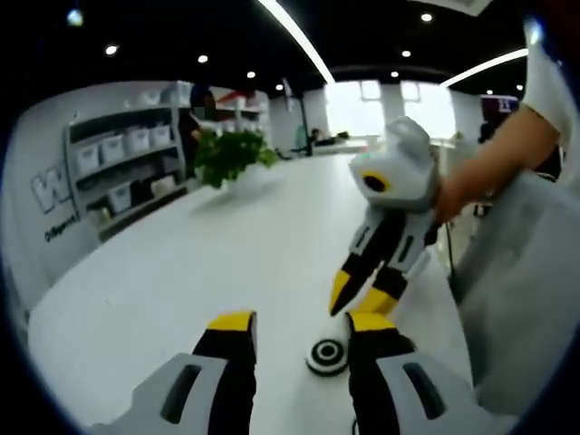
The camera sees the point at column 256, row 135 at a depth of 0.69m.
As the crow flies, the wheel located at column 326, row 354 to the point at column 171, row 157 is 3.03m.
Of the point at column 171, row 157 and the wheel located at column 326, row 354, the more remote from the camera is the point at column 171, row 157.
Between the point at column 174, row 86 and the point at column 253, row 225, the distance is 2.61m.
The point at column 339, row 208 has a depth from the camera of 0.50m.
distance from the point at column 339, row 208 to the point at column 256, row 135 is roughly 0.45m
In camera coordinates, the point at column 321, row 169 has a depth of 1.06m.
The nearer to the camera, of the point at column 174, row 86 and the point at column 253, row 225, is the point at column 253, row 225.
